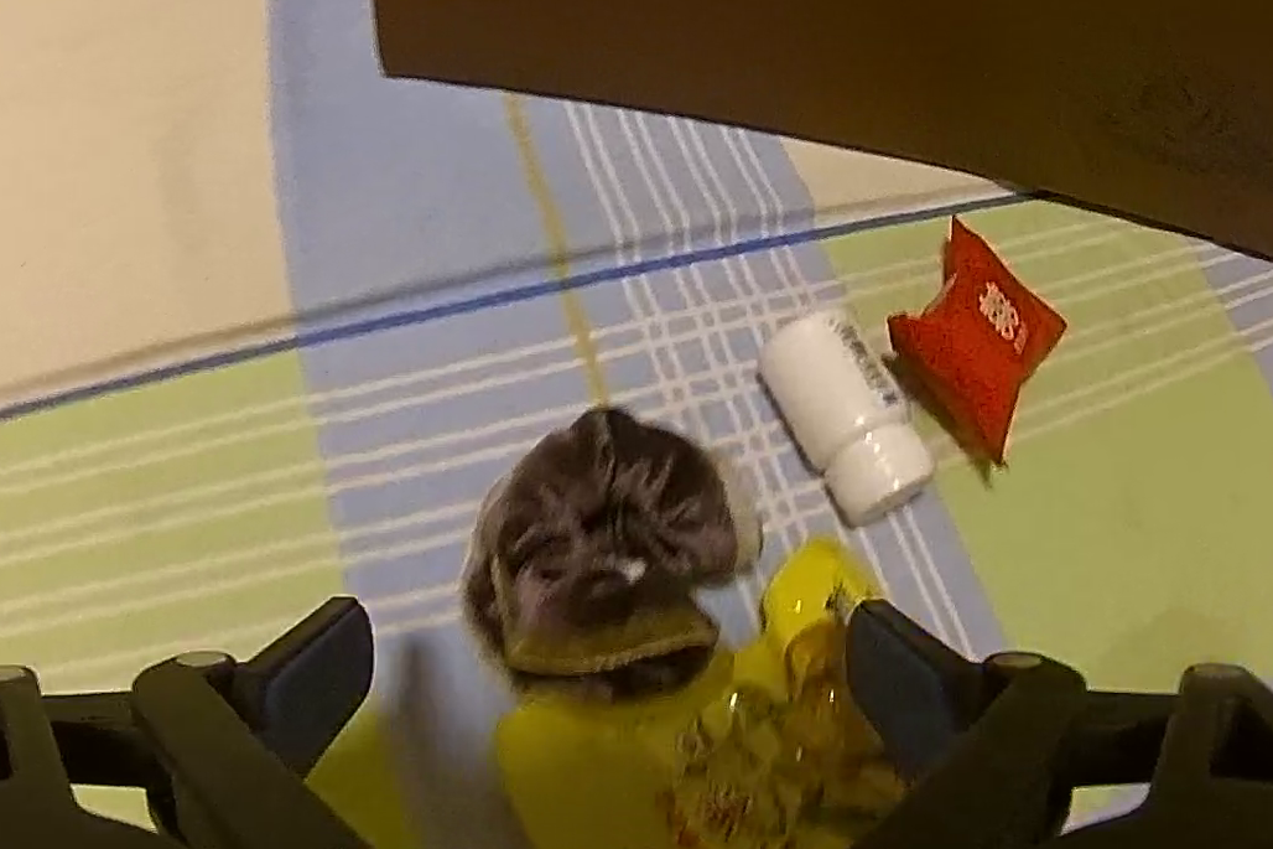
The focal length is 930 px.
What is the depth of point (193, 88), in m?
0.25
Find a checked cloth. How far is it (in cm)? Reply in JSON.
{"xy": [17, 198], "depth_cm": 22.4}
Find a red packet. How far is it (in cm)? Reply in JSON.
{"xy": [980, 335], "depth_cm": 22.2}
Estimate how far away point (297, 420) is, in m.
0.21
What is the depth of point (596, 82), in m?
0.26
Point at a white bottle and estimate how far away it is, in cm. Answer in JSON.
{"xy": [843, 403], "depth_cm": 20.8}
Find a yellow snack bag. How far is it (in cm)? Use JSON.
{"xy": [736, 756], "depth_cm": 17.9}
